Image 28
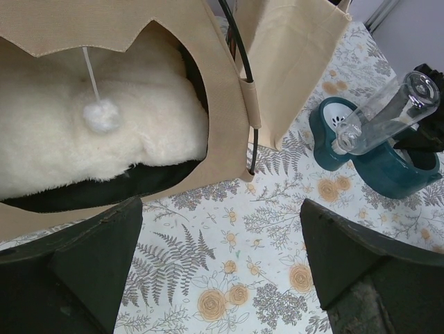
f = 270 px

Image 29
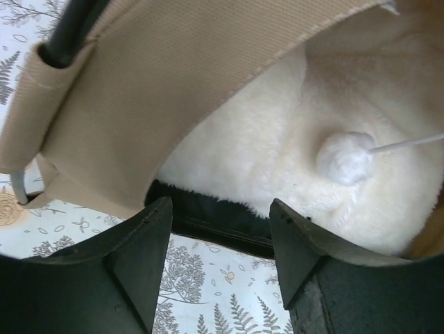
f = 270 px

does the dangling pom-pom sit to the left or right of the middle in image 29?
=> right
